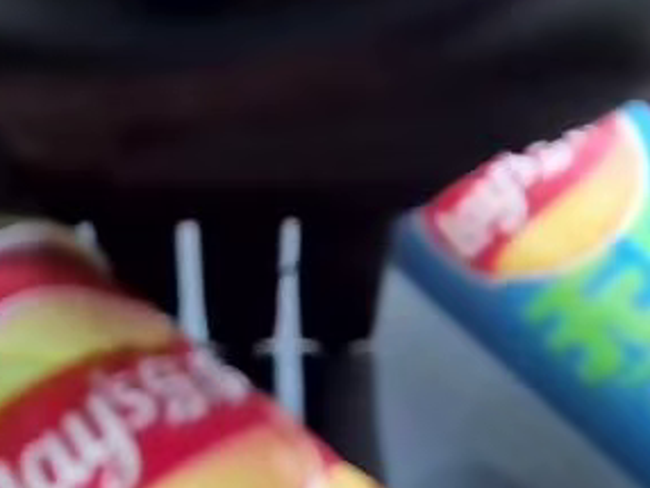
Give me the range from the camera to the surface at (328, 91).
A: 5.6 centimeters B: 0.9 centimeters C: 3.0 centimeters D: 1.6 centimeters

A

Give me the range from the camera to the surface at (637, 39).
A: 6.0 centimeters B: 26.9 centimeters C: 12.8 centimeters

A

What's the depth of the surface at (107, 455) in this frame?
A: 4.4 centimeters B: 1.7 centimeters C: 7.1 centimeters D: 2.7 centimeters

C

From the surface at (530, 287), how far is the surface at (619, 291)?

1.7 centimeters

Can you tell me whether the surface at (237, 470) or the surface at (619, 291) is closer to the camera?
A: the surface at (619, 291) B: the surface at (237, 470)

B

Report the point-to-point distance between the surface at (237, 470) and the surface at (637, 39).
A: 8.8 centimeters B: 5.4 centimeters

B

please estimate depth for the surface at (530, 287)
A: 26.9 centimeters B: 15.7 centimeters C: 9.1 centimeters

B

Depth to the surface at (28, 473), please.
A: 3.9 centimeters B: 1.2 centimeters C: 6.8 centimeters D: 2.2 centimeters

C

